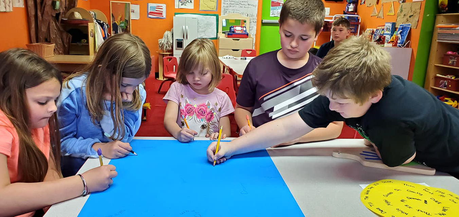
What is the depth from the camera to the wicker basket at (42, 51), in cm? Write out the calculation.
Edge pixels: (26, 47), (54, 47)
Actual span across the line of sight ≈ 25.8 cm
Span in the image = 54 − 26 = 28 px
Focal length ≈ 320 px
Depth = focal length × actual span ÷ span in the image = 320 × 25.8 ÷ 28 = 294.9 cm
